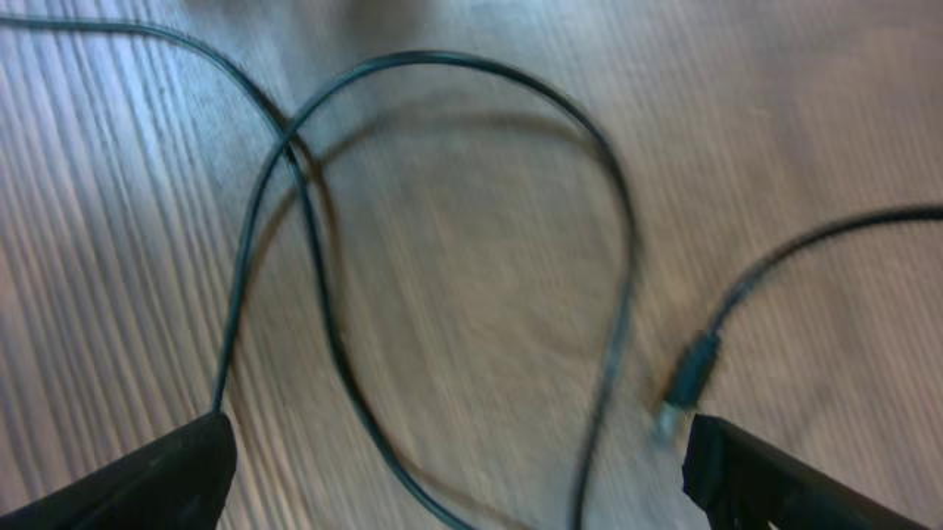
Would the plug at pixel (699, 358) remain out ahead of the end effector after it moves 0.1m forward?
no
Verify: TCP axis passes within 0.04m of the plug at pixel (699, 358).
no
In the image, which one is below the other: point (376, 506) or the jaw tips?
point (376, 506)
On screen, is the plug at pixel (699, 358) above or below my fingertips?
above
